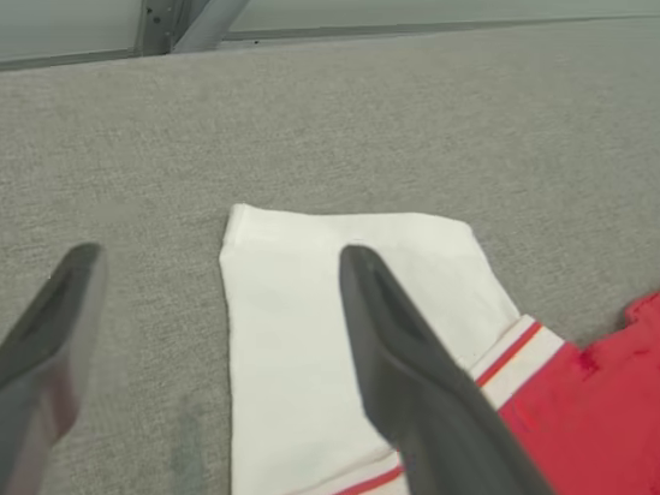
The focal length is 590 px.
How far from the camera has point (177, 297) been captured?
231mm

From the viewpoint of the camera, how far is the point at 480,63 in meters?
0.419

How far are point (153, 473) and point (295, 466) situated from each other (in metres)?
0.052

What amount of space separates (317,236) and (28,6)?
1.404 feet

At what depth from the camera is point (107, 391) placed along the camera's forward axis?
0.202 metres

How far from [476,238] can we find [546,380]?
7.6 cm

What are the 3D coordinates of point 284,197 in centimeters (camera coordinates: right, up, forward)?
(-2.2, 2.4, 28.1)

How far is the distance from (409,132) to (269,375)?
175mm

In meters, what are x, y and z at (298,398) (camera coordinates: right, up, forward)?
(-0.012, -0.058, 0.231)

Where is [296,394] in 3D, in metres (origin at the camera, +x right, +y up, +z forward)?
(-0.013, -0.057, 0.231)

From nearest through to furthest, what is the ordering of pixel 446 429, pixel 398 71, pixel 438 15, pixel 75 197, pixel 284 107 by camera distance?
1. pixel 446 429
2. pixel 75 197
3. pixel 284 107
4. pixel 398 71
5. pixel 438 15

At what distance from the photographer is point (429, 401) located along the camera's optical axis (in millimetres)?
83

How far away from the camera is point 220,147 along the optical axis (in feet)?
0.929

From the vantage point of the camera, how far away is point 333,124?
0.324 metres

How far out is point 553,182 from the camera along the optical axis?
14.54 inches

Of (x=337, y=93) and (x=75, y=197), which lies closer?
(x=75, y=197)

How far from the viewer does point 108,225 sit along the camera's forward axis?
0.770 feet

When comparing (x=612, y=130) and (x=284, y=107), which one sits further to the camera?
(x=612, y=130)

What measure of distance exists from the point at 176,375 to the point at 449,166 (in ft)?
0.645

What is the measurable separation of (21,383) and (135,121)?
224 millimetres

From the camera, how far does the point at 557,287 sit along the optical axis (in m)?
0.324

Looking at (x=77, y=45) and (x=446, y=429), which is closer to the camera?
(x=446, y=429)

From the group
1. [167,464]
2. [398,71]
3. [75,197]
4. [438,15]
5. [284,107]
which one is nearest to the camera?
[167,464]
